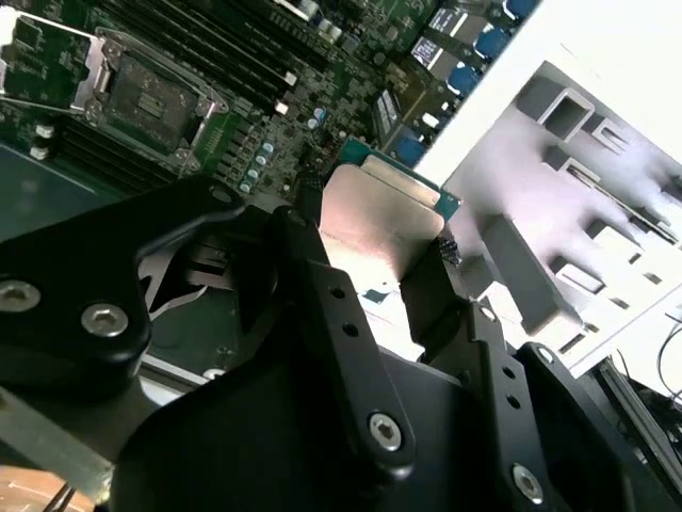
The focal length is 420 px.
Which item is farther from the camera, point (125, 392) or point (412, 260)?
point (412, 260)

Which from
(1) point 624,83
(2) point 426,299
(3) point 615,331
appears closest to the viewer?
(2) point 426,299

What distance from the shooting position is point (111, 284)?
69 millimetres

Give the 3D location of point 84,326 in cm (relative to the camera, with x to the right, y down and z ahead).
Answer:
(-3.7, 1.1, 6.1)

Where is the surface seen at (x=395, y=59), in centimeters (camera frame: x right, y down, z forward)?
(4.1, -14.1, 30.5)

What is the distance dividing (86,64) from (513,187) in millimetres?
349

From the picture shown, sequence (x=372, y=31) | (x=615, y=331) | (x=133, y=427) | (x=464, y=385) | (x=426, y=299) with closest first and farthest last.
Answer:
(x=133, y=427), (x=464, y=385), (x=426, y=299), (x=372, y=31), (x=615, y=331)

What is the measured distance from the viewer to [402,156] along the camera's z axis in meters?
0.23

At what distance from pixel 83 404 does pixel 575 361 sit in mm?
549

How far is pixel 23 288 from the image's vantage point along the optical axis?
62 mm

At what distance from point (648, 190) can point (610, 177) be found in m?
0.04

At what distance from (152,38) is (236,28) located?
6.0 centimetres

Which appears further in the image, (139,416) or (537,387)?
(537,387)

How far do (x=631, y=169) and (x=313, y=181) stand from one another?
0.35 m

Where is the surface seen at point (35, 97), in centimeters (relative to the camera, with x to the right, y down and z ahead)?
(-23.3, -12.0, 32.1)

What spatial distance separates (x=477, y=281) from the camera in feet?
1.31

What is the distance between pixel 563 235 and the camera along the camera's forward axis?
0.40 m

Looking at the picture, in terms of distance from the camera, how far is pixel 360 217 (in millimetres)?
141

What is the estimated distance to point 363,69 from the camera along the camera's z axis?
1.018ft

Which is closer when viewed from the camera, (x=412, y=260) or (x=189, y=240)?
(x=189, y=240)

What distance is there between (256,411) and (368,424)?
0.02 meters

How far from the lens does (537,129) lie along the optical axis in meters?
0.35

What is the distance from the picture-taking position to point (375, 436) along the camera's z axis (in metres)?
0.06
